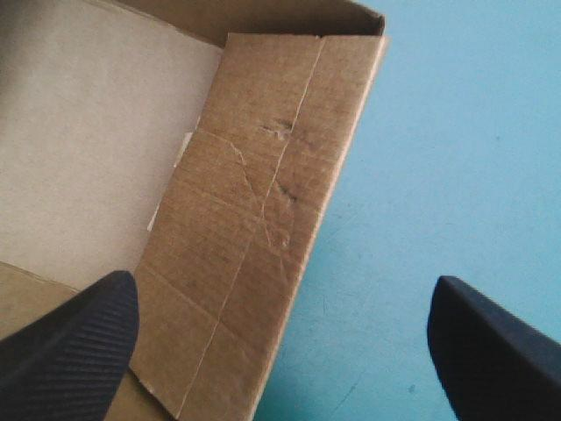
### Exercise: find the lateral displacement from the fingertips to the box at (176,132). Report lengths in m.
Left: 0.066 m

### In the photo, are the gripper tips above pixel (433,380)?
Yes

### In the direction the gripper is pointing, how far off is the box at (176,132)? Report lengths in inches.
6.4 in

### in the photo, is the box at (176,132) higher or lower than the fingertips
Higher

